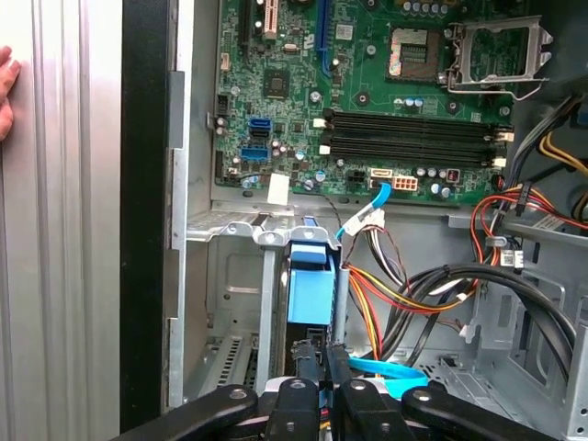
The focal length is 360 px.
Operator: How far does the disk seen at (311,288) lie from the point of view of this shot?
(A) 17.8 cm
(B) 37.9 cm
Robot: (A) 17.8 cm
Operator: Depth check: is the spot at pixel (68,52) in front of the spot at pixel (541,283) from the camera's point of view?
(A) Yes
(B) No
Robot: (B) No
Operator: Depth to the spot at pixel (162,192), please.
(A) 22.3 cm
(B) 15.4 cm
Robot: (B) 15.4 cm
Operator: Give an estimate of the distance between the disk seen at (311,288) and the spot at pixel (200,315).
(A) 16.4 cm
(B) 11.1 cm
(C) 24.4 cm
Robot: (A) 16.4 cm
